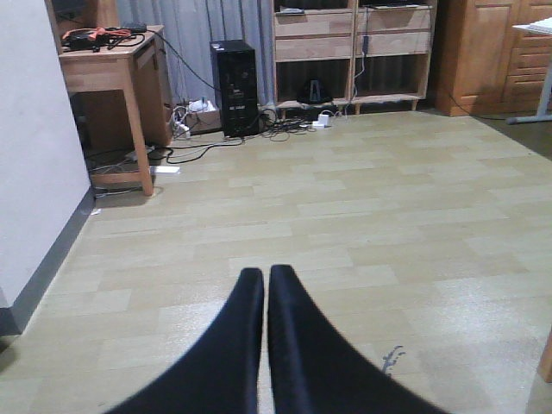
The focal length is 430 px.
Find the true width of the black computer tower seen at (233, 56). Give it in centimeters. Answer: Around 27.1 centimeters
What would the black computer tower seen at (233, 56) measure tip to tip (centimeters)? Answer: Around 67.2 centimeters
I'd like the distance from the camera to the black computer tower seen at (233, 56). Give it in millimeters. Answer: Around 2745 millimeters
